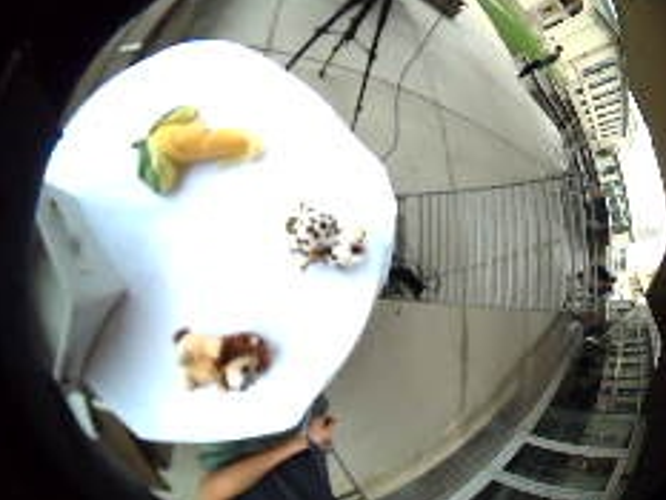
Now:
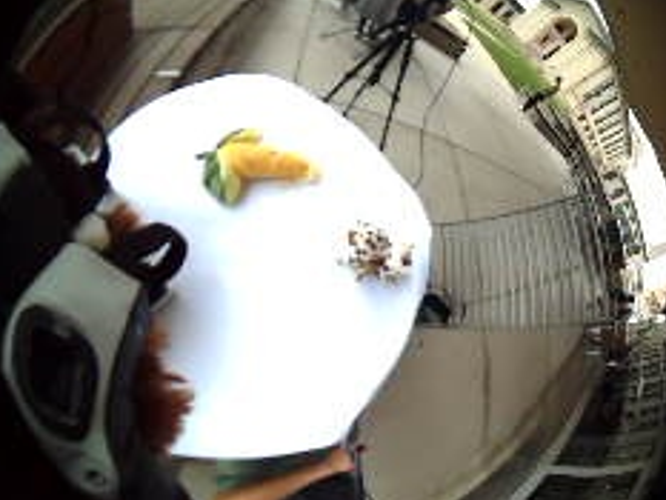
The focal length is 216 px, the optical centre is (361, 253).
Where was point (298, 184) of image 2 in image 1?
[239, 162]
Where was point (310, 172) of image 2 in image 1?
[251, 149]
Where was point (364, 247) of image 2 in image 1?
[305, 236]
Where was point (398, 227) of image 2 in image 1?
[358, 203]
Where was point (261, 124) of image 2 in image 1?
[205, 99]
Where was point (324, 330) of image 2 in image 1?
[270, 323]
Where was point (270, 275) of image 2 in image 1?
[209, 268]
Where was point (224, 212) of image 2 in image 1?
[159, 202]
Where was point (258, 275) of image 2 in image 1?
[198, 269]
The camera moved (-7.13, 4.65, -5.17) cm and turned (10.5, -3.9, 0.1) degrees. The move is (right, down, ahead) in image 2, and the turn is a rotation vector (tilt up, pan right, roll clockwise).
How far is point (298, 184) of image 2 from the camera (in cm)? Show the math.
In image 1: (239, 162)
Lens distortion: too large to triangulate
Depth by eye ≈ 45.1 cm
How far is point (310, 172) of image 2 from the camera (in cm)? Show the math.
In image 1: (251, 149)
Lens distortion: too large to triangulate
Depth by eye ≈ 45.2 cm
